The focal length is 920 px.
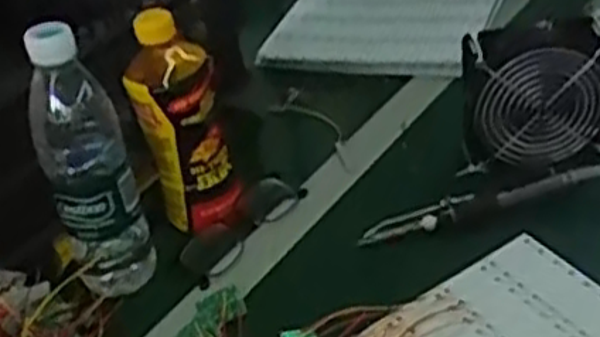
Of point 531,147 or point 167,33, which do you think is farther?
point 531,147

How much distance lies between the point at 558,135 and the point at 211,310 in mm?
331

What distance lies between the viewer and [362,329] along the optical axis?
679 mm

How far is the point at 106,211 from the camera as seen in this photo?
0.704 metres

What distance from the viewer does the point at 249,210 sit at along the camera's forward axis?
0.801 metres

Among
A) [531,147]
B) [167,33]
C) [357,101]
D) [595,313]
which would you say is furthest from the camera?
[357,101]

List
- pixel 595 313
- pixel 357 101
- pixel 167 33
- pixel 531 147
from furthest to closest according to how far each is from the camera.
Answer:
pixel 357 101 → pixel 531 147 → pixel 167 33 → pixel 595 313

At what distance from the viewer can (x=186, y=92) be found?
2.398 feet

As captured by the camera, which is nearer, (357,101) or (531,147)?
(531,147)

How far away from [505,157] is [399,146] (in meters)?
0.095

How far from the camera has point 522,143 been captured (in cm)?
79.3

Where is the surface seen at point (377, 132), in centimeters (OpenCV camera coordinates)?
(7.5, -3.5, 89.3)

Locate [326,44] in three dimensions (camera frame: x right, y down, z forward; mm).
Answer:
(30, -139, 1040)

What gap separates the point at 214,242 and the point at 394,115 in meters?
0.236

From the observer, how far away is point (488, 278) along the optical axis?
0.704 meters

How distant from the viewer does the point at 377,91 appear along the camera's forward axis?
3.284 feet

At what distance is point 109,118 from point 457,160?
301 mm

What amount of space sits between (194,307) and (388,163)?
227 millimetres

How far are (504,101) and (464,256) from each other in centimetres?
13.7

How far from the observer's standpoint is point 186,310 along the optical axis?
714mm

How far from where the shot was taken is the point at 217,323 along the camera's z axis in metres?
0.683

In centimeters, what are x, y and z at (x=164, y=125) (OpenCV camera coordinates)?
(-10.8, -3.4, 74.5)

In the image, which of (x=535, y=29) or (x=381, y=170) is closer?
(x=535, y=29)
